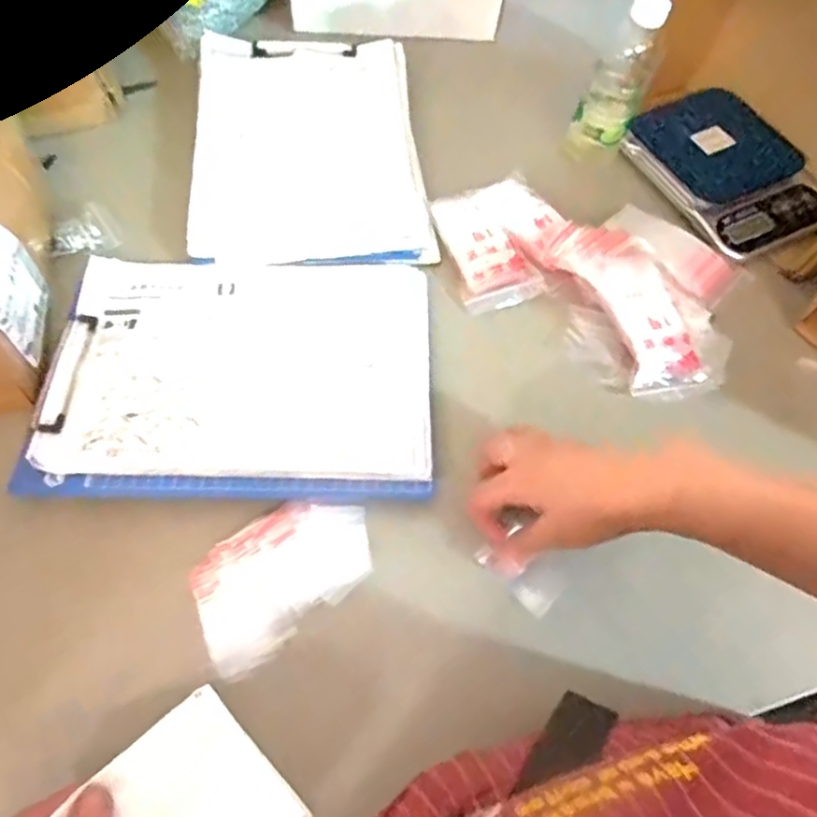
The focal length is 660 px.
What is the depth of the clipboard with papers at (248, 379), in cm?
53.8
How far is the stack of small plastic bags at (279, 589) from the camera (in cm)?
46.3
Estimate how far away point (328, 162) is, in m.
0.664
